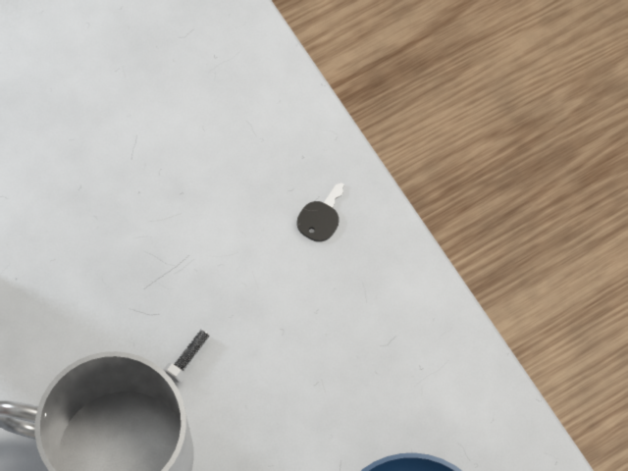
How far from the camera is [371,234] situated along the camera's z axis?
1019mm

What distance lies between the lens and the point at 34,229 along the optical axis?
101.6 cm

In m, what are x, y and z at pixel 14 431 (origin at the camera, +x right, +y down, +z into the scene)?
(-0.183, 0.120, 0.939)

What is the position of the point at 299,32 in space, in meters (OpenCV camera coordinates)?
(-0.017, -0.238, 1.802)

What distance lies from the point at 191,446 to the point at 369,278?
16.4 centimetres

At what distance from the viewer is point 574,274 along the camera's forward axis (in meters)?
1.699

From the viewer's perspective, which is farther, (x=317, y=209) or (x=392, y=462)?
(x=317, y=209)

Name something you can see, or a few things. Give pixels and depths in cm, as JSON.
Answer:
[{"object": "bolt", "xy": [185, 357], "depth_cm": 97.6}]

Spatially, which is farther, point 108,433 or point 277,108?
point 277,108

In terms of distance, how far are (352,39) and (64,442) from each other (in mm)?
935

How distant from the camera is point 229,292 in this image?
1.002 meters

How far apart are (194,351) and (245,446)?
6.9 cm

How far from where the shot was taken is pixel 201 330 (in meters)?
0.983

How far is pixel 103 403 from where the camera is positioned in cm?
97.0

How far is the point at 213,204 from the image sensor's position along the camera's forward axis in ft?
3.362

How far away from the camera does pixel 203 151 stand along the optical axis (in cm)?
103.9

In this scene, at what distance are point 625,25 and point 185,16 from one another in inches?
34.38
